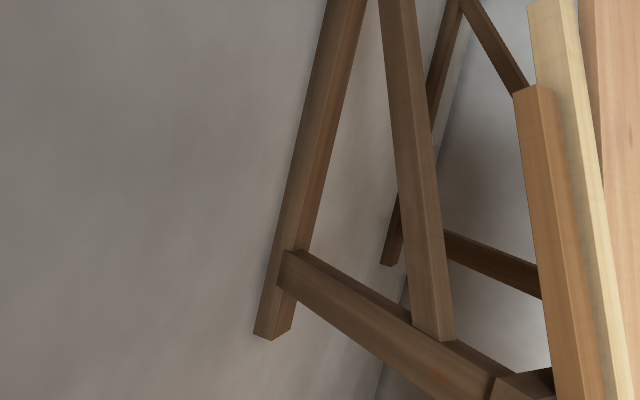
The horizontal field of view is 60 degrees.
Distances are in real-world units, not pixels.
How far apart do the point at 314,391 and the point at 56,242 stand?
0.95m

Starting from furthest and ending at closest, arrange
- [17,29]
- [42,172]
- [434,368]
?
[434,368] → [42,172] → [17,29]

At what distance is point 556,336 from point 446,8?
1.10 metres

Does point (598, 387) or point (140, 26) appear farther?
point (598, 387)

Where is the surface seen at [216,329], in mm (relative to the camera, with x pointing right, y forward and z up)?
(-144, 778, -180)

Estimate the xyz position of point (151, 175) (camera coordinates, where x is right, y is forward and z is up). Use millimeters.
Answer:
(-169, 562, 25)

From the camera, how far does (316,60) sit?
32.52 inches

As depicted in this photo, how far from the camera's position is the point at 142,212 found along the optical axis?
0.56 meters

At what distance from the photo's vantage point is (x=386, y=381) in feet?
6.58

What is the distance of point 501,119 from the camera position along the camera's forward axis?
180.6cm

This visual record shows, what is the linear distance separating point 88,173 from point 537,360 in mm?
1687

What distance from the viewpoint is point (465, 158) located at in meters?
1.86

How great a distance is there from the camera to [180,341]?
69.9 centimetres

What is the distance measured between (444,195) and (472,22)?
0.66 m

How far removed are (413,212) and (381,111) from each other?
1.844 ft

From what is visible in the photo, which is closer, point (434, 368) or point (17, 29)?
point (17, 29)

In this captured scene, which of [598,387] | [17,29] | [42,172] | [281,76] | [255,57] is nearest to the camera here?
[17,29]

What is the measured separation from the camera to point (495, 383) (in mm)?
546

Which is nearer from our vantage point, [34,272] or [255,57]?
[34,272]

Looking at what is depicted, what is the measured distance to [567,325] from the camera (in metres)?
0.53

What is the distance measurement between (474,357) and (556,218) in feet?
0.56

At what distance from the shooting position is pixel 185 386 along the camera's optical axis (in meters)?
0.74

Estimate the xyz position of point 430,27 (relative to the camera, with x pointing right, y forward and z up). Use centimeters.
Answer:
(27.0, 136.7, 42.2)
